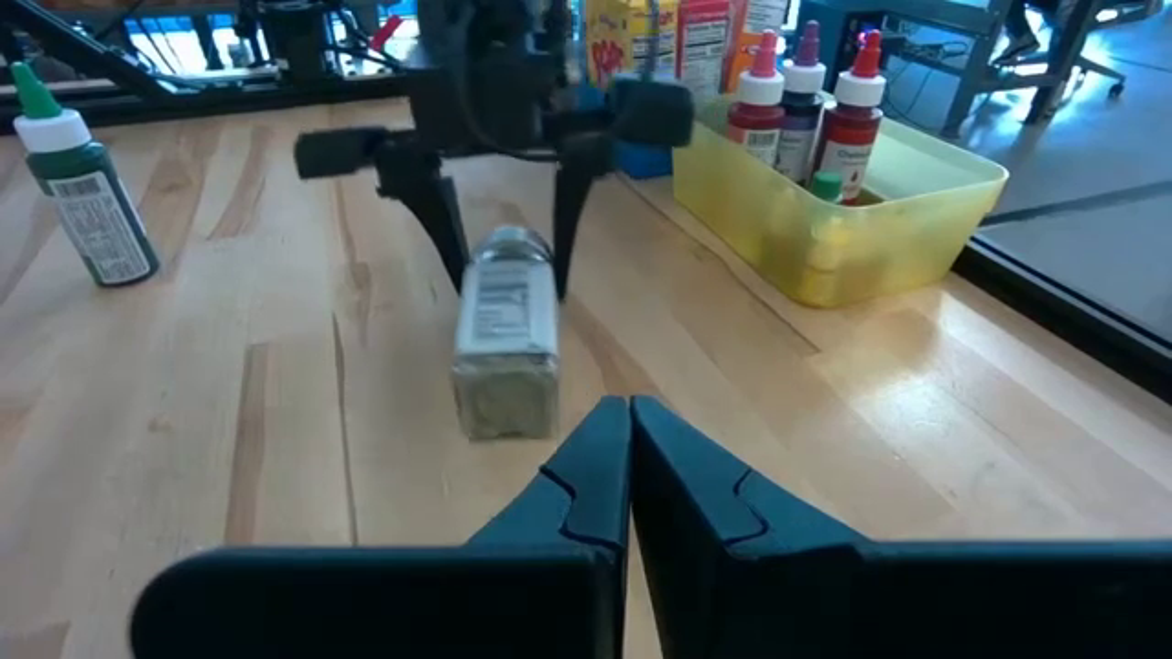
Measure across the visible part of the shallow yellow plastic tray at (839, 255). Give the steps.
Actual span: about 18.5 cm
Opposite edges: (675, 193), (975, 226)
Span in pixels = sqrt((975 - 675)^2 + (226 - 193)^2) = 302 px
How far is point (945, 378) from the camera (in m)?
0.290
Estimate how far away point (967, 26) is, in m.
2.549
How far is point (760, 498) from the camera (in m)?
0.069
